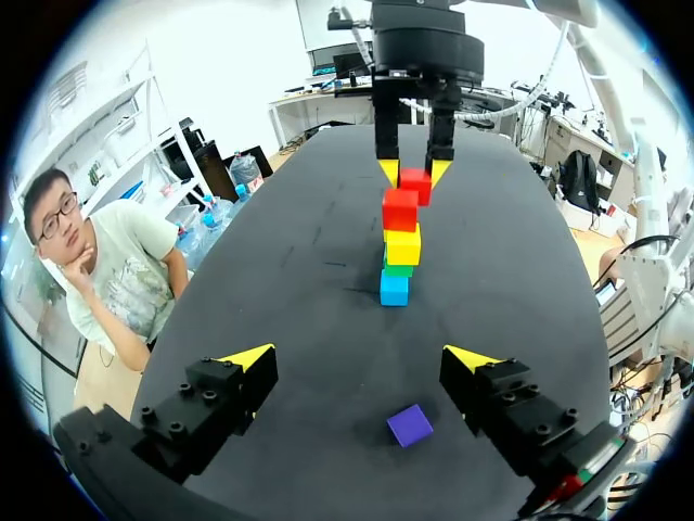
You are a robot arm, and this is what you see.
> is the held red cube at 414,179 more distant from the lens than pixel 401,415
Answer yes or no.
yes
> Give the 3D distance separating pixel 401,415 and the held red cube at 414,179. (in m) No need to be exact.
~0.21 m
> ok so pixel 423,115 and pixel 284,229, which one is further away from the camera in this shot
pixel 423,115
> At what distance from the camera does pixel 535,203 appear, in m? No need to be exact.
~0.35 m
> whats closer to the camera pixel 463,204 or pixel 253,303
pixel 253,303
